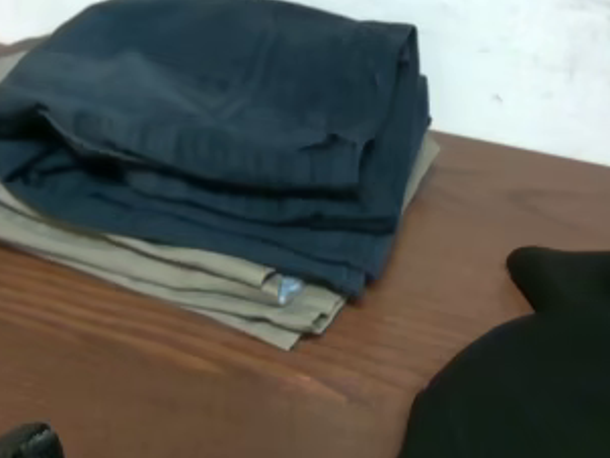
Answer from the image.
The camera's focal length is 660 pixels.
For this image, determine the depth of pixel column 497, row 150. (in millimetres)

580

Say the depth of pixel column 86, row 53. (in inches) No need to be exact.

18

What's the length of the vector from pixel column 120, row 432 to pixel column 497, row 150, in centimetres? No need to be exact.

41

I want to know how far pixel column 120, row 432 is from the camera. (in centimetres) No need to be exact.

30

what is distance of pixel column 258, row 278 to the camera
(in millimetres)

350

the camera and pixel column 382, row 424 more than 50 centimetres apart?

No.

